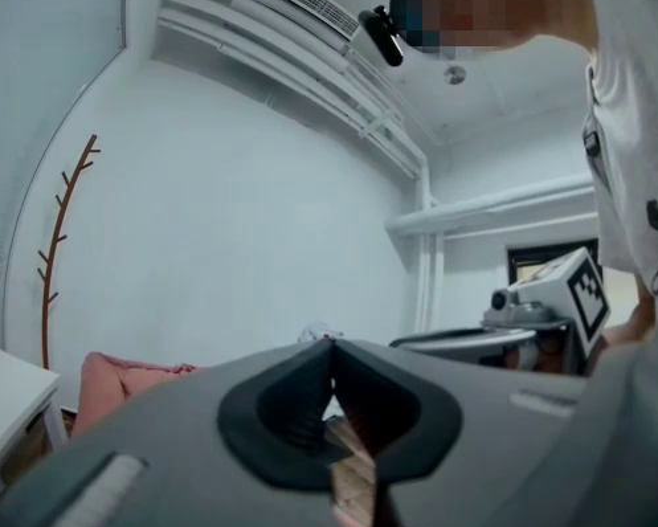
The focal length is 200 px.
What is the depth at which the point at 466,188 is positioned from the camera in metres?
1.777

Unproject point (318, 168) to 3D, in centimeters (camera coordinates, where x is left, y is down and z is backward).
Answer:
(9.0, -82.9, -162.1)

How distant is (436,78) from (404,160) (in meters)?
0.944

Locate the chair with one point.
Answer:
[111,378]

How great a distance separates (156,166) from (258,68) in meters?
1.026

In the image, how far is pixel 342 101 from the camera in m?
1.338

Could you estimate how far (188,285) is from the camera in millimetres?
1024

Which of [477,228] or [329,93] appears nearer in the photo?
[329,93]

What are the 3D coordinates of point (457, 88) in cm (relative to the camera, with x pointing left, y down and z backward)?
(-135.4, -176.6, -139.2)

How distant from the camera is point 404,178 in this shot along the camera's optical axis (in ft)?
8.113

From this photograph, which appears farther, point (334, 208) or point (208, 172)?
point (334, 208)

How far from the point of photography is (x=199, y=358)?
3.408 ft

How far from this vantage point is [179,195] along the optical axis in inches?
38.68

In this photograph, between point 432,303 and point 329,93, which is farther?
point 432,303

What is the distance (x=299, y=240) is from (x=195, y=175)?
861 millimetres

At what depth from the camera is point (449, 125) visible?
1.868m

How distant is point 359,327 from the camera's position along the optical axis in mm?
1862

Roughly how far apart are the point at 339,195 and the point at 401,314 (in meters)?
1.559
